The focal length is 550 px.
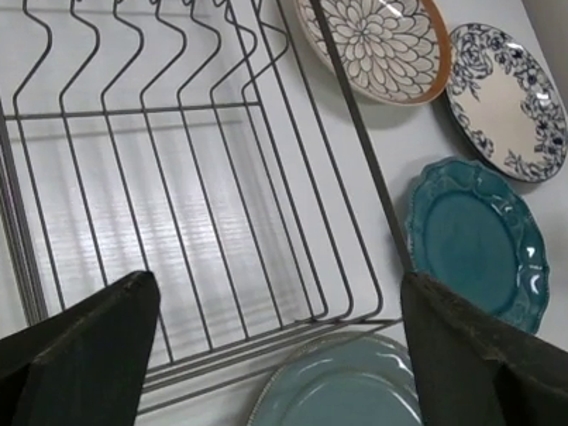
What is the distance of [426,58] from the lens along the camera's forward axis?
0.61 m

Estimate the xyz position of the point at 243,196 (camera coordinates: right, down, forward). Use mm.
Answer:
(-34, -14, 469)

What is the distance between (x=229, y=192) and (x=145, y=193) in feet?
0.23

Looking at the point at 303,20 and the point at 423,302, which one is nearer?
the point at 423,302

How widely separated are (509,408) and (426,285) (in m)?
0.05

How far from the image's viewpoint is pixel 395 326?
1.646 ft

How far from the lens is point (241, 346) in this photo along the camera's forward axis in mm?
426

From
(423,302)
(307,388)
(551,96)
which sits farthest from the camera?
(551,96)

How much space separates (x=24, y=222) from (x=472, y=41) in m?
0.56

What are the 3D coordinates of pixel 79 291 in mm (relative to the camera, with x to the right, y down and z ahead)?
(-141, 54, 383)

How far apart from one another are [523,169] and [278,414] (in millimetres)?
435

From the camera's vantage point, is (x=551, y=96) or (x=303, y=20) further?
(x=551, y=96)

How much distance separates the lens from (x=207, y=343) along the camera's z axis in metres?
0.41

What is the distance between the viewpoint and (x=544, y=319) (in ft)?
1.98

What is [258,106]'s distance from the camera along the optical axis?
19.98 inches

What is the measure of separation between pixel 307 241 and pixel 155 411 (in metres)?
0.19

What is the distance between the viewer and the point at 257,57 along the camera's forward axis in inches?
20.71

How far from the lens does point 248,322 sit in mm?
435

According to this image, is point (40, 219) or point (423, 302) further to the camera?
point (40, 219)

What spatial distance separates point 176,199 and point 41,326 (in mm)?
339

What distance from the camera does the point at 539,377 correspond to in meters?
0.07

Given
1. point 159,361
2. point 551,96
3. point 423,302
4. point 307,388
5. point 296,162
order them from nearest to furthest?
point 423,302 → point 159,361 → point 307,388 → point 296,162 → point 551,96

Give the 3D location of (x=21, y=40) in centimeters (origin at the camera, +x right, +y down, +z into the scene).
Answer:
(-19.8, -13.0, 42.1)
